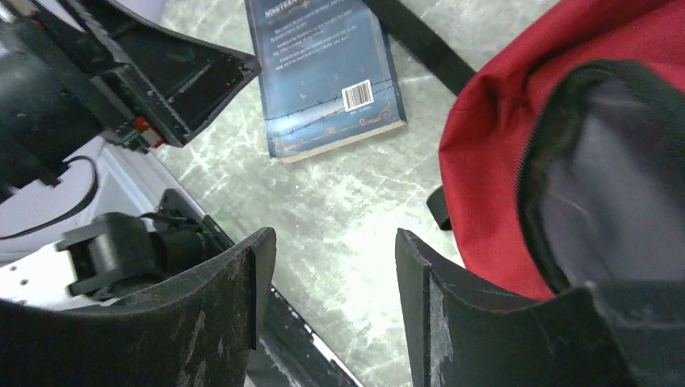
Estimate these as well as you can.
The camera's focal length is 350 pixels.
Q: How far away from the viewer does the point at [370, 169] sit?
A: approx. 35.3 cm
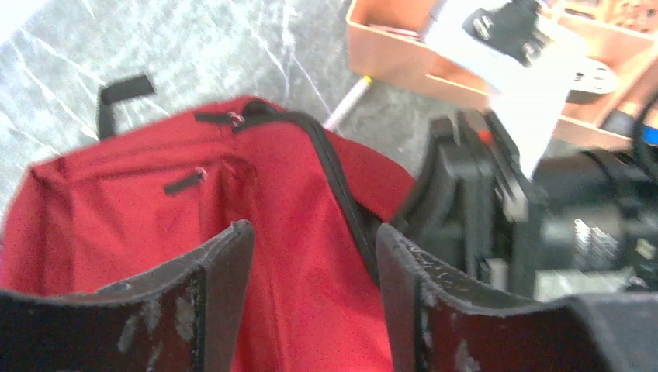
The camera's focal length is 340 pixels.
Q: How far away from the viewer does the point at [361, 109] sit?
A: approx. 36.3 cm
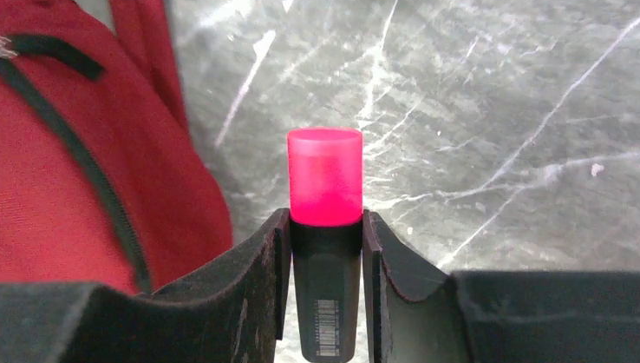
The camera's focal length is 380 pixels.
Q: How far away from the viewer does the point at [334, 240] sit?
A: approx. 13.5 cm
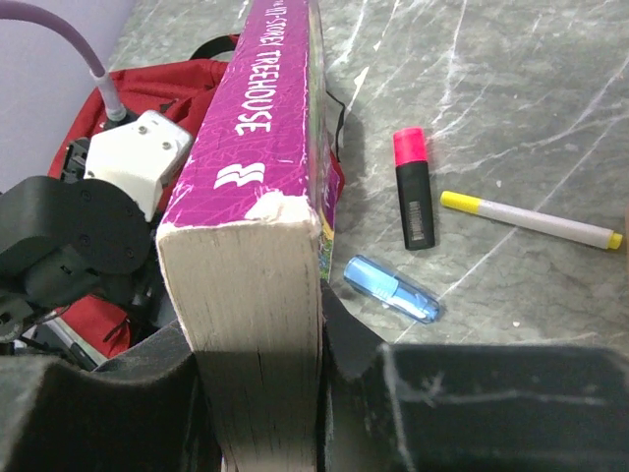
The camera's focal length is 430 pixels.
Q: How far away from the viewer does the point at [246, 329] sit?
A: approx. 7.3 cm
